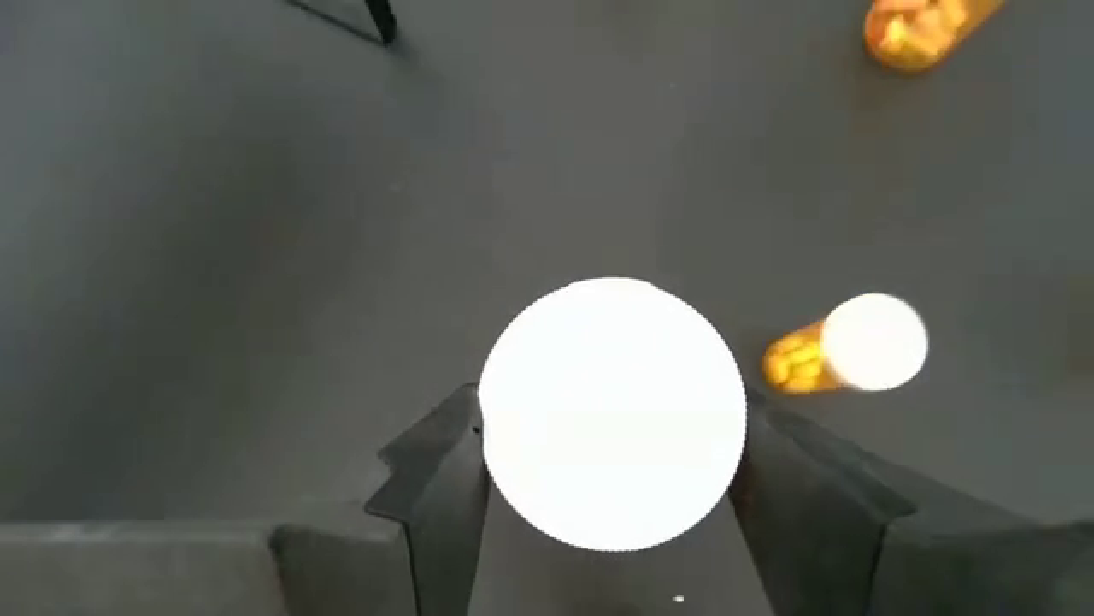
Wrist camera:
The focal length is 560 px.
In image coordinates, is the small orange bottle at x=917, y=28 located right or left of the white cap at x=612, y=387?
right
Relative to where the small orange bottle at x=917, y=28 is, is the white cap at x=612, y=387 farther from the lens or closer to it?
closer
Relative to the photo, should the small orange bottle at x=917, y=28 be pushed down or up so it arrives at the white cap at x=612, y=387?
down
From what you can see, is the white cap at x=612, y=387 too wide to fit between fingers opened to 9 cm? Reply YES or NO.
NO
